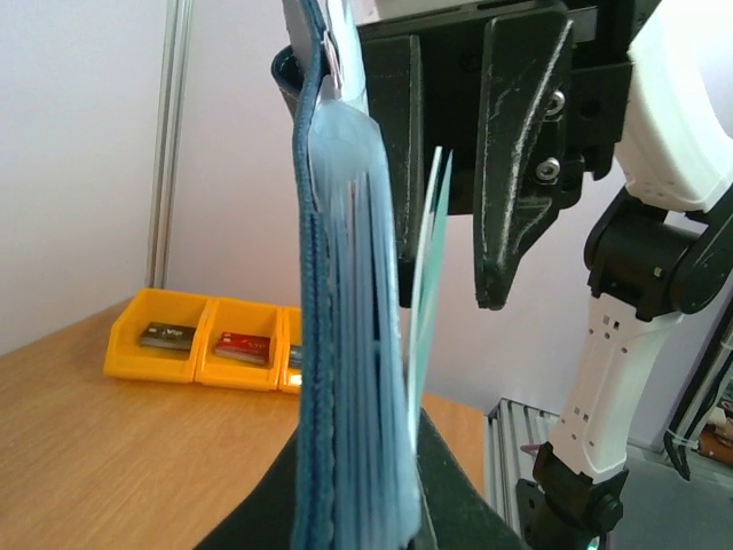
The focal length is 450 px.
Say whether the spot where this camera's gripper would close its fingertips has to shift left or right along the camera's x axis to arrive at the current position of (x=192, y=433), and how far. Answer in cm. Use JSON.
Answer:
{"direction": "left", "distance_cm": 22.1}

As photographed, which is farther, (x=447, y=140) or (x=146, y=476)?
(x=146, y=476)

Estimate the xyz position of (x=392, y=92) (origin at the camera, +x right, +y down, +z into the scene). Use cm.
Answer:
(0.8, -4.9, 12.2)

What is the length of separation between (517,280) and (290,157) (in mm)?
452

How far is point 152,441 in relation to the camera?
1.813 ft

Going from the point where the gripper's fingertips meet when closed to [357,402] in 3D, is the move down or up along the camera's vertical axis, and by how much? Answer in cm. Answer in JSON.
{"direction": "up", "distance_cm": 1.9}

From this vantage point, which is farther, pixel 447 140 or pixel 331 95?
pixel 447 140

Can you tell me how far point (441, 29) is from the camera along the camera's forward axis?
130 millimetres

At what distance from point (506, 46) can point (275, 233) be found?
0.758 m

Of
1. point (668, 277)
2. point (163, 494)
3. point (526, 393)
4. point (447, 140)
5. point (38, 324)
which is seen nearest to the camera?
point (447, 140)

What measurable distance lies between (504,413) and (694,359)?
0.322 meters

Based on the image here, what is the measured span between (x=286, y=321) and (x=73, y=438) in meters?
0.337

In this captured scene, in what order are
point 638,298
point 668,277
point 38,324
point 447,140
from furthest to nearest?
point 38,324
point 638,298
point 668,277
point 447,140

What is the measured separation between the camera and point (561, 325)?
30.45 inches

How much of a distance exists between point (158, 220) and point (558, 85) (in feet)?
2.892

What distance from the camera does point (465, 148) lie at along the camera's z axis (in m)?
0.155

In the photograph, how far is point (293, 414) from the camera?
66.1 cm

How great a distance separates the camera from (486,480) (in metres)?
0.625

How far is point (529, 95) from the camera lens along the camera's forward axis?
0.106 metres

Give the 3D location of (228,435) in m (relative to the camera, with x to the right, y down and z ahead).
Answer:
(-0.178, 0.218, 0.591)

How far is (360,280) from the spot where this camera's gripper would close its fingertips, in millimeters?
50

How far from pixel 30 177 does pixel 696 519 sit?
41.19 inches

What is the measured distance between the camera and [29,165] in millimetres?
600

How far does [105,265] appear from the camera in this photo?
78.7cm

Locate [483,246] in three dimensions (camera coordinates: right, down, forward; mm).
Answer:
(25, -5, 94)

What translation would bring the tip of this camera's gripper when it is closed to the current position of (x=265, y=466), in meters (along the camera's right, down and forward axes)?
(-0.122, 0.209, 0.461)
